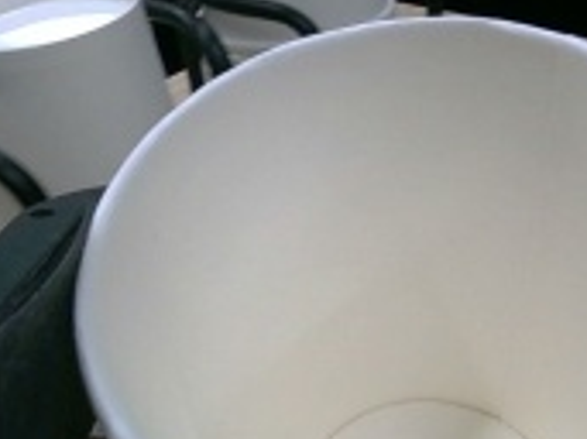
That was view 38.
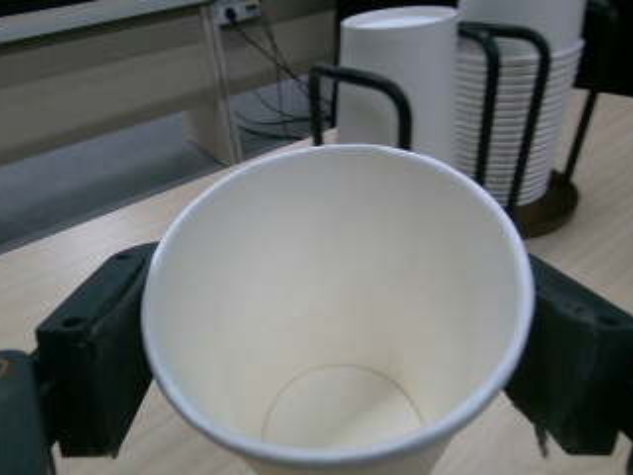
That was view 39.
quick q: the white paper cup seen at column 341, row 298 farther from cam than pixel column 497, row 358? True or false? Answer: True
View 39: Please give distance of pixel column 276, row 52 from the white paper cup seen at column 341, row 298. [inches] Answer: 66.2 inches
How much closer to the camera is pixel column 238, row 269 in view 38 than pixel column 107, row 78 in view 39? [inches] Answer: 48.3 inches
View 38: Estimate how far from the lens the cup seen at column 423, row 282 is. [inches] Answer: 4.8 inches
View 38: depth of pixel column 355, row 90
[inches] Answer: 3.8 inches
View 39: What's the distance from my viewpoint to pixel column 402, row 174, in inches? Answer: 3.6 inches
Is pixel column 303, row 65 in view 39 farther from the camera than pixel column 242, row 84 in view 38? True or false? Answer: True
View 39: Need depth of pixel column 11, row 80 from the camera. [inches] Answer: 46.5 inches
